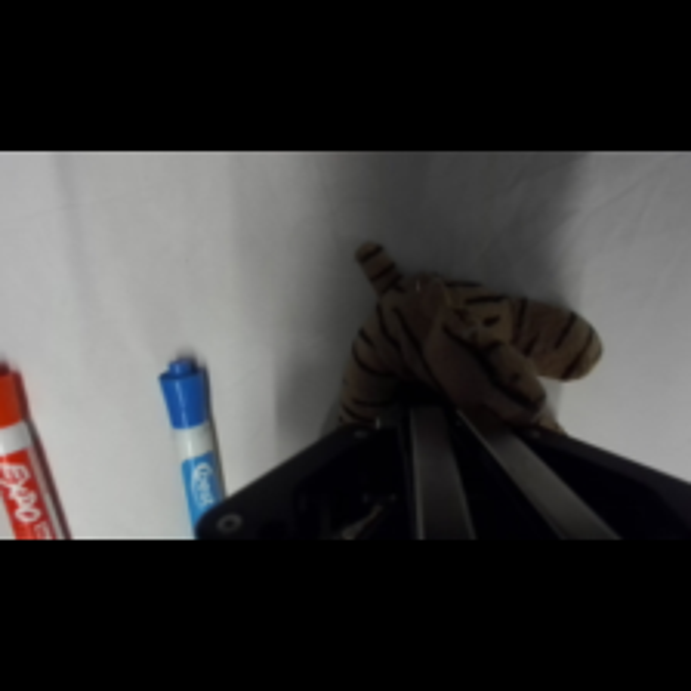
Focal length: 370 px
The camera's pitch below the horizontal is 77 degrees.
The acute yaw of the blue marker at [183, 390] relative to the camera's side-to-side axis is 83 degrees.
